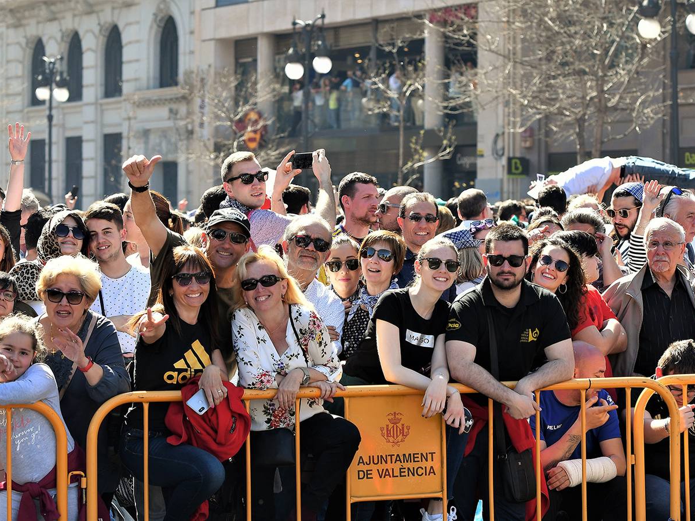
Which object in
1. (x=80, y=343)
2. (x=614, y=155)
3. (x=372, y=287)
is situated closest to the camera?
(x=80, y=343)

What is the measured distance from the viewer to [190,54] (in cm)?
3661

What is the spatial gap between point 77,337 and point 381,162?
27.1m

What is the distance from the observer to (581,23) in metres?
22.1

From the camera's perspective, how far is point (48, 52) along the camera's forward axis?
41731 millimetres

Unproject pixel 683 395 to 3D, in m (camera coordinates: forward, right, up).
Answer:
(5.71, 1.92, -0.78)

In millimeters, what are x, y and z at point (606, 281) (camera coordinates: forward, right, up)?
(7349, 1911, -152)

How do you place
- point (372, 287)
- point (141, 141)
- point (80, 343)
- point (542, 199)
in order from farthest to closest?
1. point (141, 141)
2. point (542, 199)
3. point (372, 287)
4. point (80, 343)

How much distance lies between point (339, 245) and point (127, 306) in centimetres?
143

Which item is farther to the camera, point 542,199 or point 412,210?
point 542,199

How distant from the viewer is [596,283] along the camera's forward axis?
7.42 meters

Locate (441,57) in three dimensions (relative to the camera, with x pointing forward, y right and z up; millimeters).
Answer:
(29194, 2738, 5958)

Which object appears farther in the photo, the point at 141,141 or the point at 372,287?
the point at 141,141

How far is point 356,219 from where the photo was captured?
295 inches

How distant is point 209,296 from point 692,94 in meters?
22.2

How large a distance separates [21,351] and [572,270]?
3246mm

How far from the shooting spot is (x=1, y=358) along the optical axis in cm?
488

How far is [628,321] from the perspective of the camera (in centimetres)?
644

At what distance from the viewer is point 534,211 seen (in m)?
10.6

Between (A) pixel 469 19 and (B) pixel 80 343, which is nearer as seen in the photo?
(B) pixel 80 343

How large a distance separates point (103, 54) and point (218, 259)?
120ft

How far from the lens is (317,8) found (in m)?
32.7

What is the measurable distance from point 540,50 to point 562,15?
162cm
